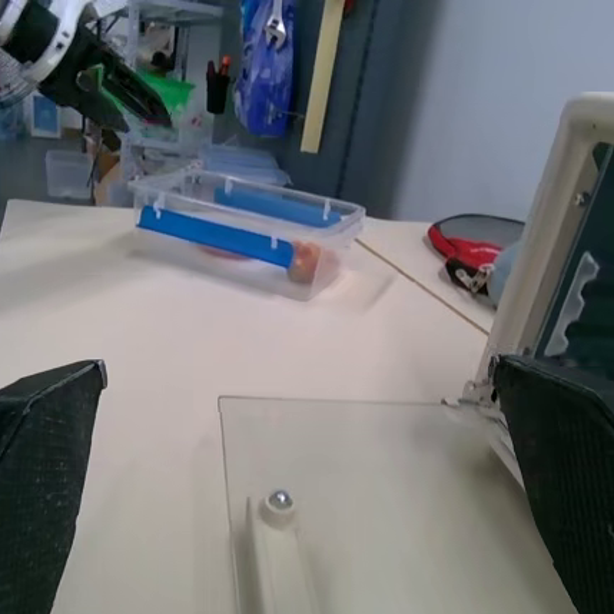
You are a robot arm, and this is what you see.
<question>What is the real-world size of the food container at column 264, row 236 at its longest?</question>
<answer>7 inches</answer>
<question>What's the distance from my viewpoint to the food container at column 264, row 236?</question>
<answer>18 inches</answer>
